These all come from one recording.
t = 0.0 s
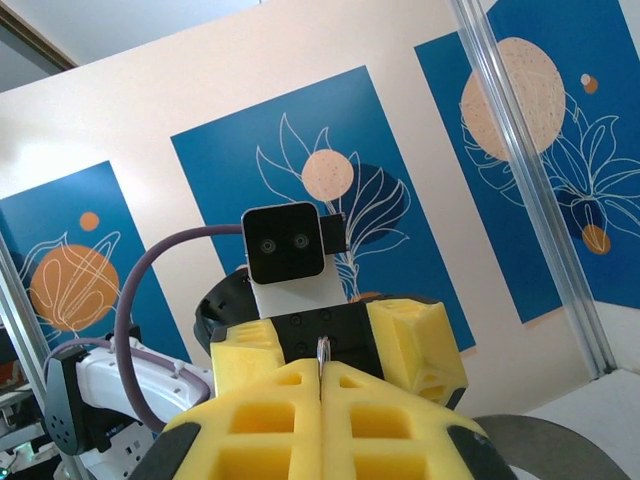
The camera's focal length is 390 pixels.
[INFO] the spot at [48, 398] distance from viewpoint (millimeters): 408
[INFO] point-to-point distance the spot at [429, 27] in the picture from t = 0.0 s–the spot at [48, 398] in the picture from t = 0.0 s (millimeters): 879
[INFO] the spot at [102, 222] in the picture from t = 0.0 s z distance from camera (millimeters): 740
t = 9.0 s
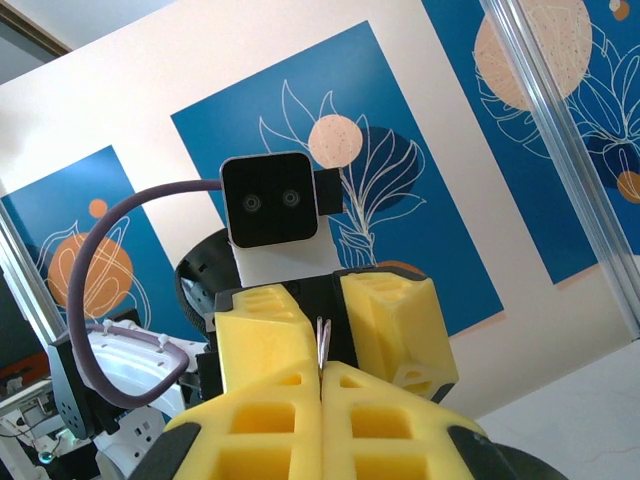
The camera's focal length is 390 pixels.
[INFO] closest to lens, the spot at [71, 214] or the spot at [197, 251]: spot at [197, 251]
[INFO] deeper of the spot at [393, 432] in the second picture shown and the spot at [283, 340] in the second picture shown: spot at [283, 340] in the second picture shown
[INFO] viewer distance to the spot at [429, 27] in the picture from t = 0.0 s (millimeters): 797
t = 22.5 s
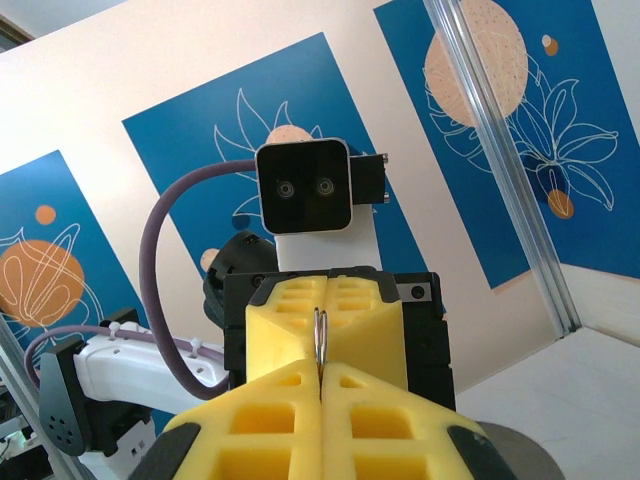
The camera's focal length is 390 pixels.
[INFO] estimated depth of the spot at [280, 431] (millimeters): 73
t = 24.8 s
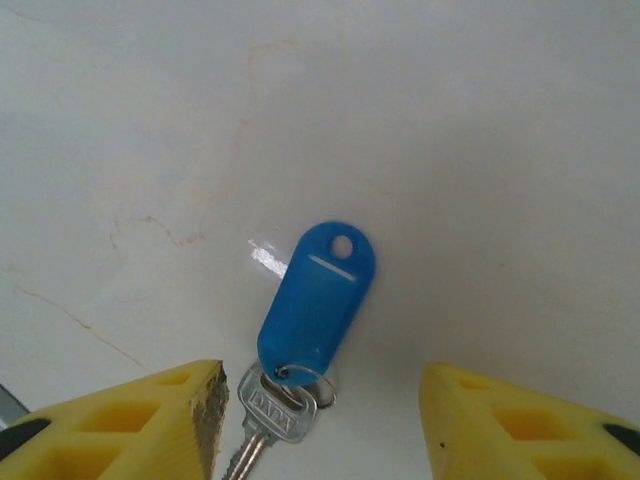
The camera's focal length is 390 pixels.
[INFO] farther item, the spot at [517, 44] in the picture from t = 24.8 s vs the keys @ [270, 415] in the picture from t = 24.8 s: keys @ [270, 415] in the picture from t = 24.8 s
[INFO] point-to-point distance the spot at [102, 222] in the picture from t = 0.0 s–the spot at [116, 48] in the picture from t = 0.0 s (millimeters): 2000
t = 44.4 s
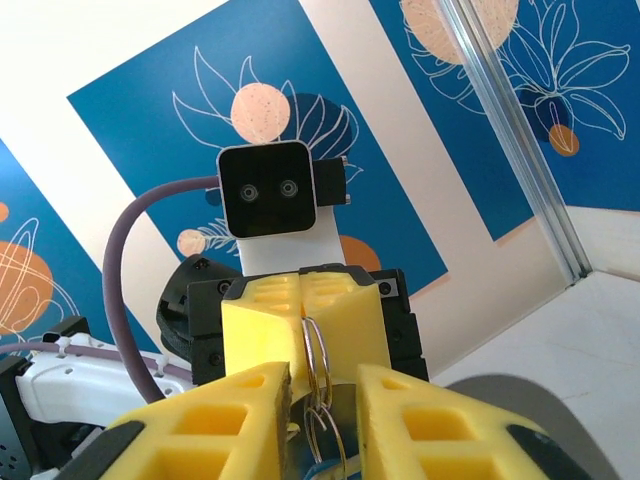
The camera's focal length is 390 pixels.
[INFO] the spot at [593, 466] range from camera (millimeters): 441
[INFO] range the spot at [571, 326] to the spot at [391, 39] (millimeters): 577
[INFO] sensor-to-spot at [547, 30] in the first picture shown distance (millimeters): 651
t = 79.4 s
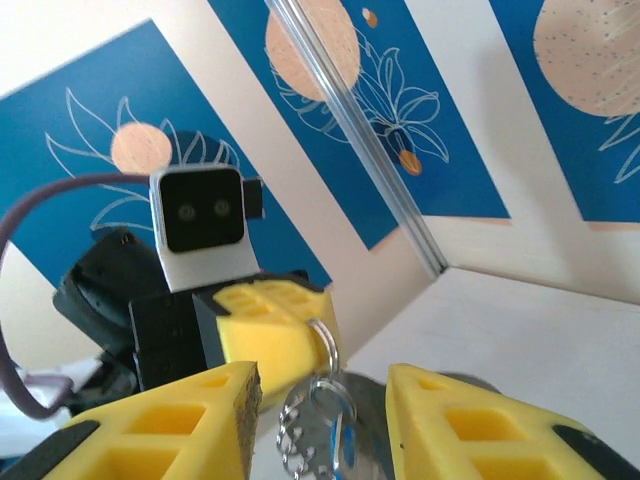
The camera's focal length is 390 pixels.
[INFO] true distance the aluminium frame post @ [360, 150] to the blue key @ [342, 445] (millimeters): 779
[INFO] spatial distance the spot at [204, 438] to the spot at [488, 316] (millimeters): 711
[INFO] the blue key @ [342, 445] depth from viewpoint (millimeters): 123
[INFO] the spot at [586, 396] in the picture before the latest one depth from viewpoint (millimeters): 519
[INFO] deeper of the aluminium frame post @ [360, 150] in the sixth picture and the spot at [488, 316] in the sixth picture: aluminium frame post @ [360, 150] in the sixth picture
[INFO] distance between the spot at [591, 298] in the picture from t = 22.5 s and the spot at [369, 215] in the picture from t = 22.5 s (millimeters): 771
